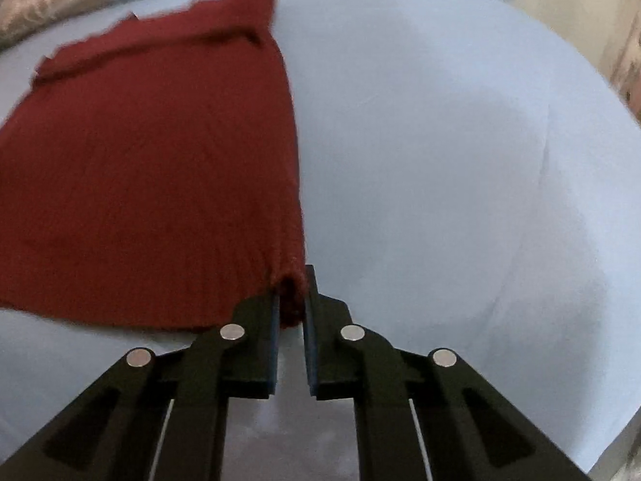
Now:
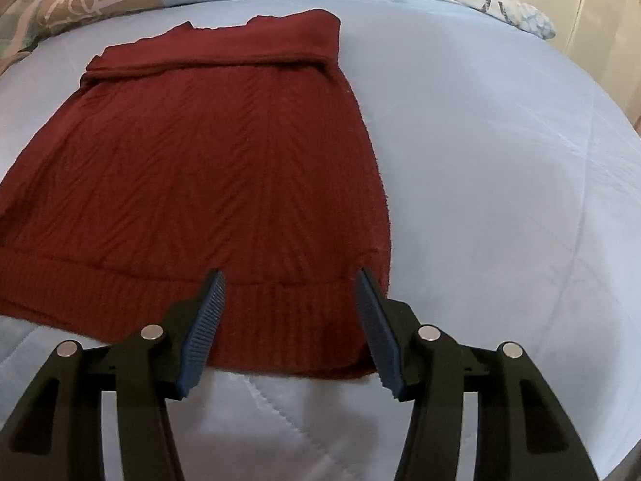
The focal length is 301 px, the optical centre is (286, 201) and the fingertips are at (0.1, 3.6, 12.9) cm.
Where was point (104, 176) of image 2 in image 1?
[45, 164]
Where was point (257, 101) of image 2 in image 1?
[189, 76]
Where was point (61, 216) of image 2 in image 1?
[11, 208]
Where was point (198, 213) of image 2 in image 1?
[134, 185]
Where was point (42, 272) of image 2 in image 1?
out of view
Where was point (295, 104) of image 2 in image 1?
[224, 74]
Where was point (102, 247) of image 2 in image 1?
[42, 228]
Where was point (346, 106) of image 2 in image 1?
[273, 68]
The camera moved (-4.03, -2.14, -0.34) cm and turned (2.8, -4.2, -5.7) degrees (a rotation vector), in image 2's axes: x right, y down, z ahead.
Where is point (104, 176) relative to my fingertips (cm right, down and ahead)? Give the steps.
In image 1: (45, 164)
Lens distortion: too large to triangulate
Estimated depth ≈ 23.6 cm
Right of the camera ≈ -16.5 cm
Down from the camera ≈ -2.2 cm
Offset = (right, down, depth) - fingertips = (-16.5, -2.2, 23.6) - (0.1, 3.6, 12.9) = (-16.6, -5.8, 10.7) cm
Between the fingers? no
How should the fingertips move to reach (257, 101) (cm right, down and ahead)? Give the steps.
In image 1: (189, 76)
Lens distortion: too large to triangulate
Estimated depth ≈ 30.3 cm
Right of the camera ≈ -3.0 cm
Down from the camera ≈ -10.5 cm
Offset = (right, down, depth) - fingertips = (-3.0, -10.5, 30.3) - (0.1, 3.6, 12.9) = (-3.1, -14.1, 17.4) cm
Between the fingers? no
